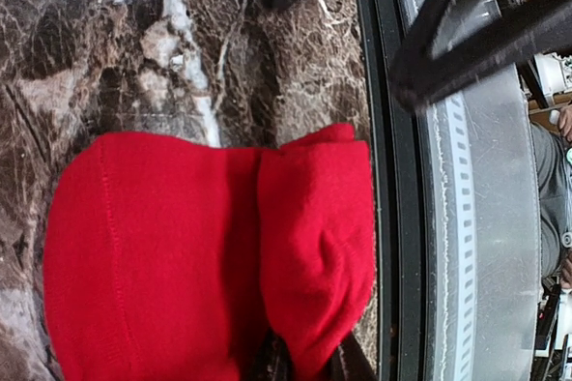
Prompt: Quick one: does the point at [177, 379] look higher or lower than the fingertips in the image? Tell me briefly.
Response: In the image, the point at [177, 379] appears lower than the fingertips.

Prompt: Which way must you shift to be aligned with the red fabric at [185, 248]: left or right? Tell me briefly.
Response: Left, as far as I can tell.

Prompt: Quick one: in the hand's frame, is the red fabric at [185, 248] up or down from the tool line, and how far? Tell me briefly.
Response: A correction of 0.033 m up.

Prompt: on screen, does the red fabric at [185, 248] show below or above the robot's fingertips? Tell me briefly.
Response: The red fabric at [185, 248] appears above the robot's fingertips in the camera image.

